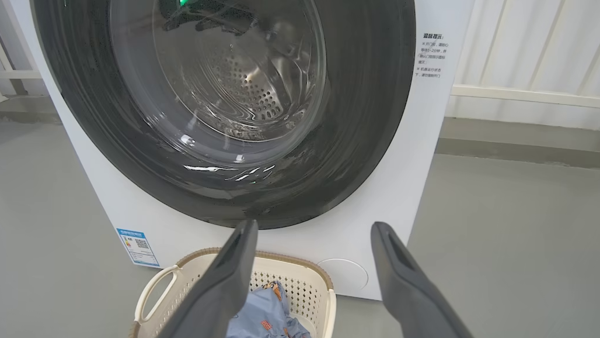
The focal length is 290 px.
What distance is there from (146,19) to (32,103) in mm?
1566

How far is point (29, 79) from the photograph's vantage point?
1.50 m

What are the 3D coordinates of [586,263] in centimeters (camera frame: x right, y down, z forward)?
(66.8, 21.9, 63.6)

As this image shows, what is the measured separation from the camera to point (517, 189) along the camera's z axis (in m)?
0.90

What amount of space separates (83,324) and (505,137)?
1.36 meters

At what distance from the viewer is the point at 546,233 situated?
0.73 metres

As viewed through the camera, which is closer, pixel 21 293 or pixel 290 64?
pixel 290 64

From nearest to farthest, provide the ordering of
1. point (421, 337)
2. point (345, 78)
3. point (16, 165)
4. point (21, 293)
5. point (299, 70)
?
point (421, 337) → point (345, 78) → point (299, 70) → point (21, 293) → point (16, 165)

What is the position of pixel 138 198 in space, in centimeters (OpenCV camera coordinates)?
(-29.3, 5.4, 52.4)

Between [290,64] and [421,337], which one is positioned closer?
[421,337]

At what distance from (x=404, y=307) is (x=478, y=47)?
1.21m

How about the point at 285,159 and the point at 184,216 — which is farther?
the point at 184,216

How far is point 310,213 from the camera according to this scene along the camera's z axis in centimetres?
40.9

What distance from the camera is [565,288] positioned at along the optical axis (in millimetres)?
582

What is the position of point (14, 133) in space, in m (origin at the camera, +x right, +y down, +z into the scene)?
(-1.304, -0.163, 1.299)

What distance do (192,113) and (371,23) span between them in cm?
30.1

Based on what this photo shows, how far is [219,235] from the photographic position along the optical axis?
53.0cm

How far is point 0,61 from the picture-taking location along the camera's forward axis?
4.410ft

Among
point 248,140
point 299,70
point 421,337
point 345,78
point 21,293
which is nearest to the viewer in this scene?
point 421,337

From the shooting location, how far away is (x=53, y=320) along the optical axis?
535 mm

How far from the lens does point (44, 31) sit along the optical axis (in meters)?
0.36

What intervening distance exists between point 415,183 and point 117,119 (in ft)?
1.43

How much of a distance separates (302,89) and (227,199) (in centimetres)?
19.5
